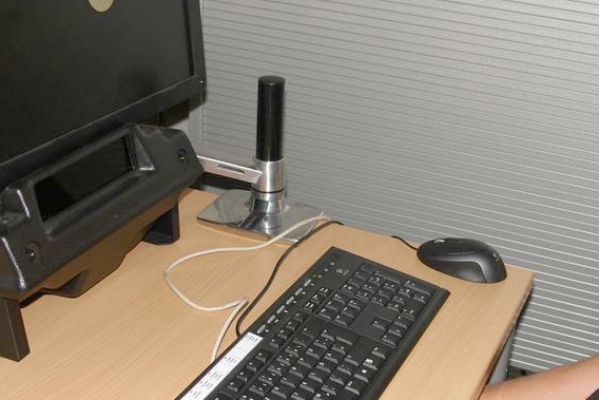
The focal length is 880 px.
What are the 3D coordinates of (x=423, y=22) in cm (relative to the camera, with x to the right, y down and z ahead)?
(23, -32, 160)

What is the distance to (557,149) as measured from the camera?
159cm

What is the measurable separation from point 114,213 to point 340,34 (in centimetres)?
74

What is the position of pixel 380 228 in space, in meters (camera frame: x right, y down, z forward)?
(0.17, 0.06, 1.81)

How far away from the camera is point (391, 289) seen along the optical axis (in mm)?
1101

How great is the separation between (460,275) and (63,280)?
1.69 ft

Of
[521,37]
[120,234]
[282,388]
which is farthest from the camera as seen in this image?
[521,37]

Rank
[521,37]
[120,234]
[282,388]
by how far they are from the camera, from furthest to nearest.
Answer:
1. [521,37]
2. [120,234]
3. [282,388]

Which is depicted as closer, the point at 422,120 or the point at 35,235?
the point at 35,235

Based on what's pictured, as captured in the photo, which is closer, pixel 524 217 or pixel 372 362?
pixel 372 362

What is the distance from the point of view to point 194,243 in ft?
4.14

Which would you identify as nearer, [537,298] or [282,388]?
[282,388]

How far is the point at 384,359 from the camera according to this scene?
0.97m

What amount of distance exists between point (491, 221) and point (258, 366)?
0.89 metres

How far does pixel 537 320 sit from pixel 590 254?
20cm

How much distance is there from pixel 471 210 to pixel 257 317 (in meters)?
0.76

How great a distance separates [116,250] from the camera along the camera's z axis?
3.71 feet

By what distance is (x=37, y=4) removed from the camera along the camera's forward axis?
97 centimetres

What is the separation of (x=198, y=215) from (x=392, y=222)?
1.92ft

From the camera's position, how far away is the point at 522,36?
1.53 metres

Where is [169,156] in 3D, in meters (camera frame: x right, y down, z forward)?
(-0.17, -0.06, 1.19)

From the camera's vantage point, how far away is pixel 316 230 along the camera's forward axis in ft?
4.25

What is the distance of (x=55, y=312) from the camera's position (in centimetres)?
109
